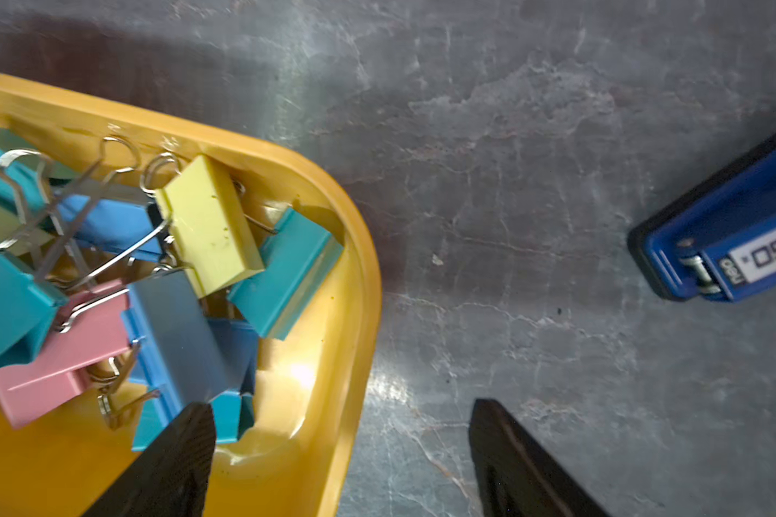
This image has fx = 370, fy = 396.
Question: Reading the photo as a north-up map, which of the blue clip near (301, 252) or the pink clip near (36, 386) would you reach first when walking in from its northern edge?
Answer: the blue clip

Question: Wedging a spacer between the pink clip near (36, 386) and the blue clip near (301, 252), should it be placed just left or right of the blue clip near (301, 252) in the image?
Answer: left

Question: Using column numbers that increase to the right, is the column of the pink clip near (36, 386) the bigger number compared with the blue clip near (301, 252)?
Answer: no

